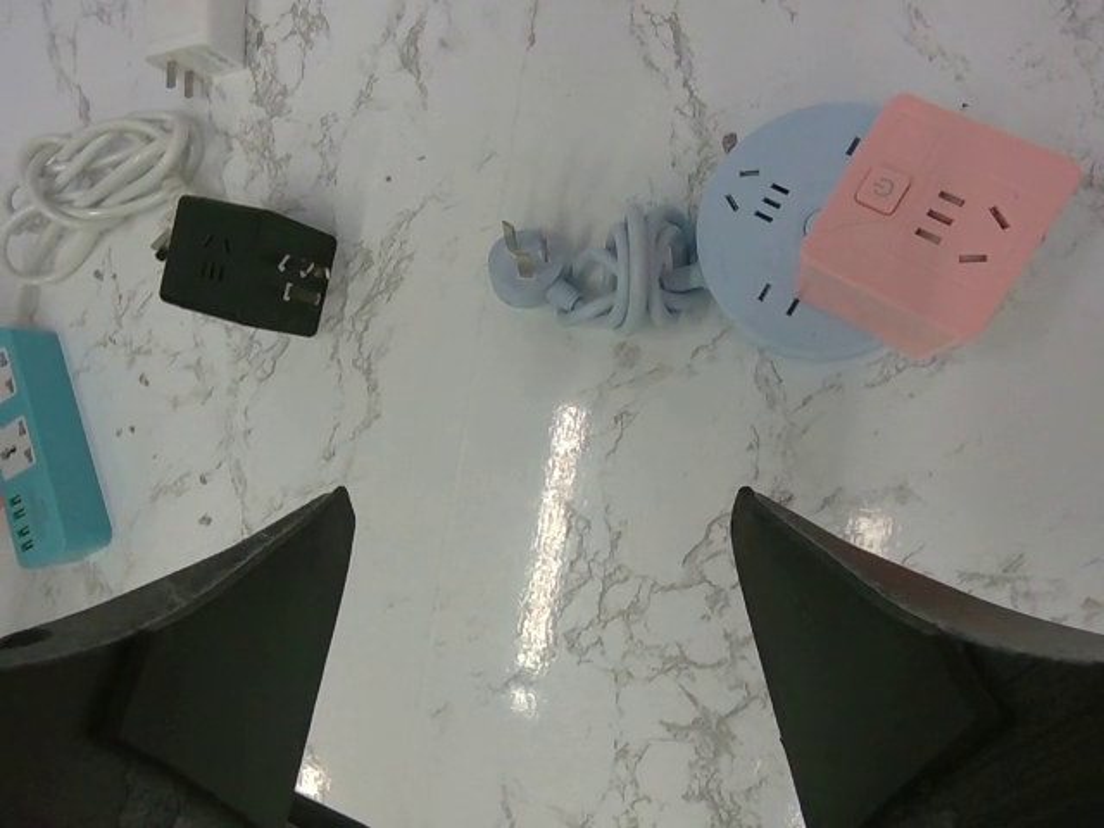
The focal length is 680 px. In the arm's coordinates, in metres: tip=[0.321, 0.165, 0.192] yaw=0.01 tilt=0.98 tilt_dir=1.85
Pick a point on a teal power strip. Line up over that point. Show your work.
Teal power strip: at (59, 525)
Spot straight below the gripper: (682, 482)
Gap right in the picture ≈ -0.386 m
Gap up in the picture ≈ -0.031 m
Picture right, in the arm's axes = (cos(yaw), sin(yaw)) = (cos(0.01), sin(0.01)) = (1.000, 0.010)
Picture up, in the arm's axes = (-sin(yaw), cos(yaw)) = (-0.010, 1.000)
Move = gap right · picture right + gap up · picture up = -0.386 · (1.000, 0.010) + (-0.031) · (-0.010, 1.000) = (-0.386, -0.035) m
Goal = tip + move = (0.321, 0.165) + (-0.386, -0.035) = (-0.065, 0.130) m
Length of the move = √((-0.386)² + (-0.035)²) = 0.388 m
Lined up to begin with (within 0.02 m)? 0.388 ≥ 0.02, so no
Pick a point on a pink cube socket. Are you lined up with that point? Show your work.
Pink cube socket: at (944, 202)
Spot straight below the gripper: (682, 482)
Gap right in the picture ≈ 0.097 m
Gap up in the picture ≈ 0.088 m
Picture right, in the arm's axes = (cos(yaw), sin(yaw)) = (cos(0.01), sin(0.01)) = (1.000, 0.010)
Picture up, in the arm's axes = (-sin(yaw), cos(yaw)) = (-0.010, 1.000)
Move = gap right · picture right + gap up · picture up = 0.097 · (1.000, 0.010) + 0.088 · (-0.010, 1.000) = (0.096, 0.089) m
Goal = tip + move = (0.321, 0.165) + (0.096, 0.089) = (0.417, 0.254) m
Length of the move = √(0.096² + 0.089²) = 0.131 m
Lined up (within 0.02 m)? 0.131 ≥ 0.02, so no
